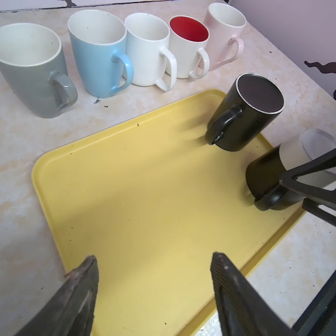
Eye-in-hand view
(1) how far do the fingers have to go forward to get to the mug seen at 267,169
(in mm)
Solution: About 182 mm
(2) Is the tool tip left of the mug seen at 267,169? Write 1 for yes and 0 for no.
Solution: 1
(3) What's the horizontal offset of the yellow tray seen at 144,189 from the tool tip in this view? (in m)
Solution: 0.013 m to the left
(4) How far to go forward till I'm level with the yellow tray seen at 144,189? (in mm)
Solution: About 168 mm
